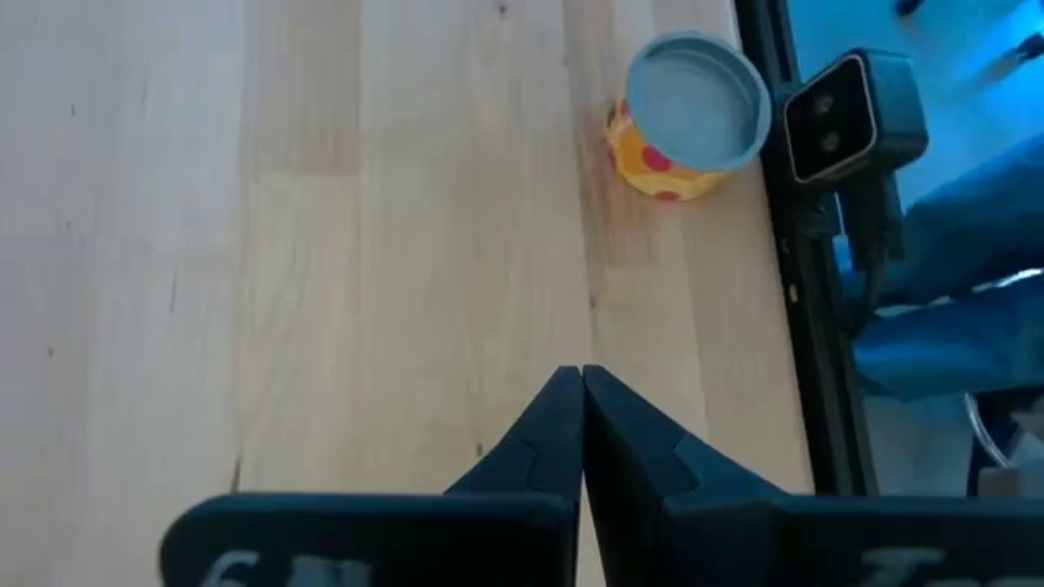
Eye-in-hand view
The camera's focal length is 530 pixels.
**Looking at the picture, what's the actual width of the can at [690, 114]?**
6.2 centimetres.

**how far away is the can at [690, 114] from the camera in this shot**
22.3 centimetres.

